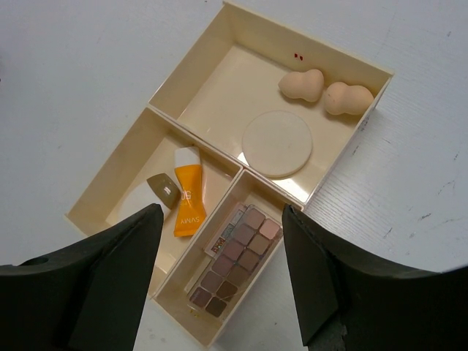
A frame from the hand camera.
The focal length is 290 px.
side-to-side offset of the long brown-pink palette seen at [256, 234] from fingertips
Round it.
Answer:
Right 3 cm
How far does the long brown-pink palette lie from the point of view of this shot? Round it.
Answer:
32 cm
